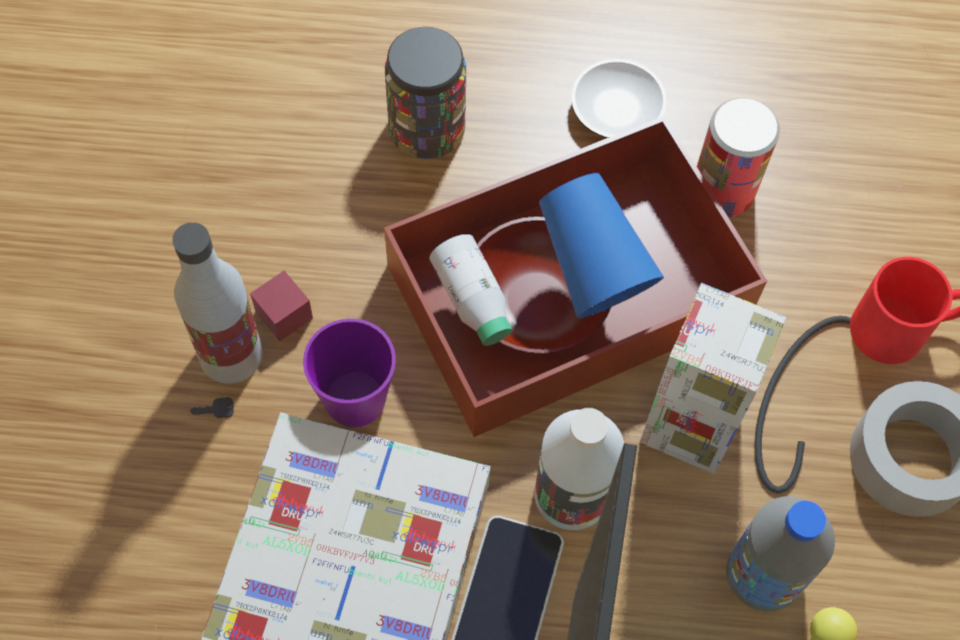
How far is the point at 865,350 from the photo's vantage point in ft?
4.415

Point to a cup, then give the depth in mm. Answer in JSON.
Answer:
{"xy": [350, 370], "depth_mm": 1325}

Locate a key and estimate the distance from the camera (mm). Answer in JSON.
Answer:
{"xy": [217, 408], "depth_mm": 1311}

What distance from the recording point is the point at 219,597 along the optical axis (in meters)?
1.184

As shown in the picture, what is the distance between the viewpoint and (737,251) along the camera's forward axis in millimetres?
1327

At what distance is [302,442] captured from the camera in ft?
4.083

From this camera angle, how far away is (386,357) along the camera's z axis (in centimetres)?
126.8

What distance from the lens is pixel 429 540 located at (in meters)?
1.209

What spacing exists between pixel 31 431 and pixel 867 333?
0.788 metres

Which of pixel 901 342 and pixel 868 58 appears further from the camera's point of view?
pixel 868 58

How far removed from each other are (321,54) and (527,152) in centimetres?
24.8

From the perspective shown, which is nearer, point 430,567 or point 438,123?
point 430,567

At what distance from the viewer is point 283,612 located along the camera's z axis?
3.869ft

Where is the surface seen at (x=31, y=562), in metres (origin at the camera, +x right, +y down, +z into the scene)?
(-0.399, 0.216, 1.248)

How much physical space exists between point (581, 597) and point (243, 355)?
0.447 m

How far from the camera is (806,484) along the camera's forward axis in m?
1.294

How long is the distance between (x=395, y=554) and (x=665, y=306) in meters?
0.370

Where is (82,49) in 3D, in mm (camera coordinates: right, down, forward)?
(-421, -287, 1485)

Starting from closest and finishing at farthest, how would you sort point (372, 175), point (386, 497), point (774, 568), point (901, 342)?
point (774, 568)
point (386, 497)
point (901, 342)
point (372, 175)
